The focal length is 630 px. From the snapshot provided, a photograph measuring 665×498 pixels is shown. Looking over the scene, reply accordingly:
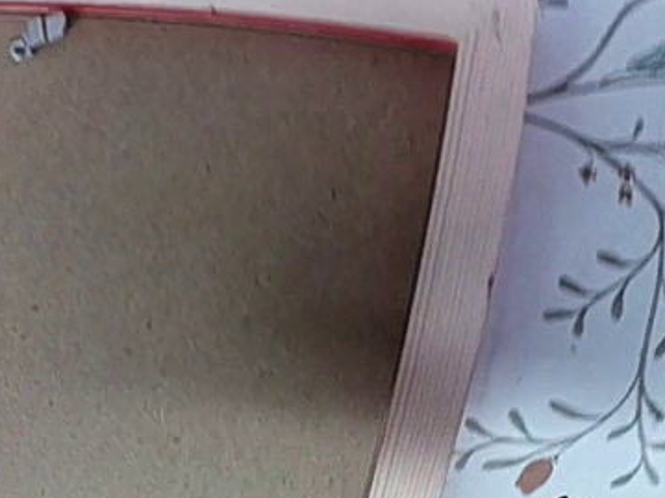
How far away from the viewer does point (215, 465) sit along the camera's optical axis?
0.155m

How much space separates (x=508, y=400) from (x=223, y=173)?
0.088 m

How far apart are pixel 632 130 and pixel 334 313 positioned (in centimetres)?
8.4

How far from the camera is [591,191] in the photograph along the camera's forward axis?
14.1cm

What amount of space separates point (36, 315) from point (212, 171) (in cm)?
6.4

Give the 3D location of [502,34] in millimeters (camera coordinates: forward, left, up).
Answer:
(134, -39, 48)

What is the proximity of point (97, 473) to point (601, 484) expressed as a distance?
13.3cm

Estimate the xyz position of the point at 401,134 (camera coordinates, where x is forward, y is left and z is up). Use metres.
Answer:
(0.143, -0.016, 0.026)

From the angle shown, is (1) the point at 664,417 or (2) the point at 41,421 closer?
(1) the point at 664,417

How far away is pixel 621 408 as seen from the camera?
0.141 m

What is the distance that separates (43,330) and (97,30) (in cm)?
8.2

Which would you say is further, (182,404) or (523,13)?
(182,404)

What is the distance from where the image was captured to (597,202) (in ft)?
0.461

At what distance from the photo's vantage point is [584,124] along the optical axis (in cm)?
14.0

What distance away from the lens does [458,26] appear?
0.135 m

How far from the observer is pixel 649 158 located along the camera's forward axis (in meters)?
0.138

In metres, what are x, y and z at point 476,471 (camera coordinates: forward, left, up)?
(0.148, -0.036, -0.055)

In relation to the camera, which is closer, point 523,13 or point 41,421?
point 523,13

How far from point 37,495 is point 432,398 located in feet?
0.384

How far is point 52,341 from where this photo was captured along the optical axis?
6.21 inches

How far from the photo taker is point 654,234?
0.454ft
